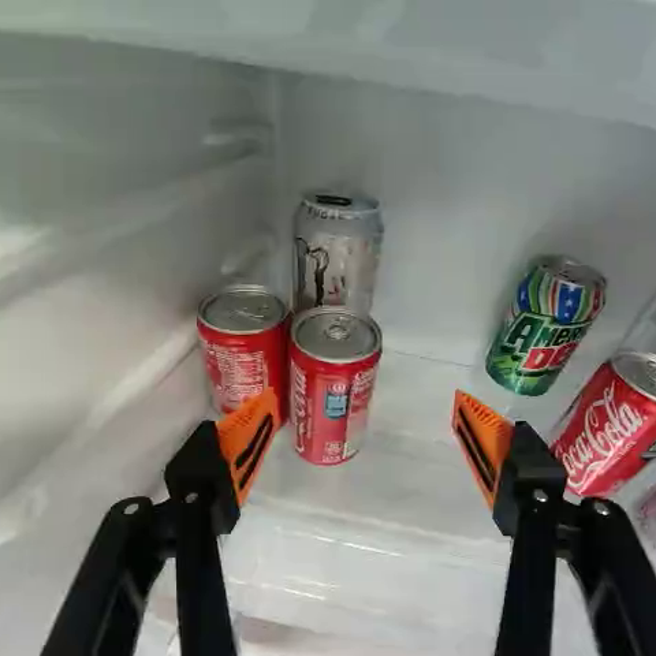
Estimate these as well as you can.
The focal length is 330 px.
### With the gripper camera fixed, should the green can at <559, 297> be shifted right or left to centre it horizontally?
left

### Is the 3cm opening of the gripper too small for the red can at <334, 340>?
yes

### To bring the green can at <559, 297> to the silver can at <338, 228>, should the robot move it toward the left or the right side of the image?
left

